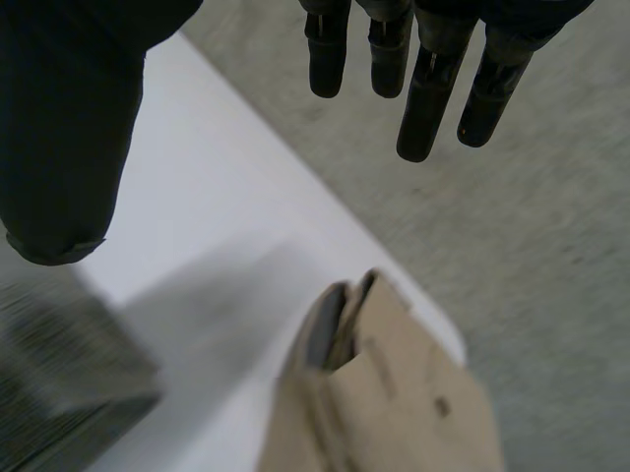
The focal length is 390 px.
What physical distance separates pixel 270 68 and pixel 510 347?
0.602 meters

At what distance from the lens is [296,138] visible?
0.643m

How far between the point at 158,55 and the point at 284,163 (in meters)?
0.229

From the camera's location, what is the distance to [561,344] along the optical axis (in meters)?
0.605

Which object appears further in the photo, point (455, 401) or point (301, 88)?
point (301, 88)

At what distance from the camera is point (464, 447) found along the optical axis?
293mm

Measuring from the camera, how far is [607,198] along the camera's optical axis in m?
0.522

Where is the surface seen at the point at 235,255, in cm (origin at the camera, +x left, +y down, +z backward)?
(7.2, 2.1, -37.0)

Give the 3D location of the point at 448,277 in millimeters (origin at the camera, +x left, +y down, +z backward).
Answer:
(-224, 74, -633)

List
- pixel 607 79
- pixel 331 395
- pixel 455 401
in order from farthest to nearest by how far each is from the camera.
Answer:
pixel 607 79
pixel 455 401
pixel 331 395

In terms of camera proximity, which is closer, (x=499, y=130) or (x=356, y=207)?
(x=499, y=130)

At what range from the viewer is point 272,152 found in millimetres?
587

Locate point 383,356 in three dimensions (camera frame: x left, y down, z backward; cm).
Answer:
(-4.9, 8.5, -26.6)

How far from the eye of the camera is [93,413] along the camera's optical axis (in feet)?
0.673

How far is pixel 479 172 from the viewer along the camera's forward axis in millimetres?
567

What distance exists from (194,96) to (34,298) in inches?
14.84

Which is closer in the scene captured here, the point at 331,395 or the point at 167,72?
the point at 331,395

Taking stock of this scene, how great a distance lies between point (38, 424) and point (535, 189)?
1.966 ft

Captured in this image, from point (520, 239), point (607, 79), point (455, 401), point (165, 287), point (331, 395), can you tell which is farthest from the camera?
point (520, 239)

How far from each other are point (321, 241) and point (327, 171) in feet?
0.578

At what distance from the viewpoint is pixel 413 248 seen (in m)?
0.637

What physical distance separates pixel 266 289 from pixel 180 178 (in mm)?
140

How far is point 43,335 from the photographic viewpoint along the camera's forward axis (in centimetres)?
21.3
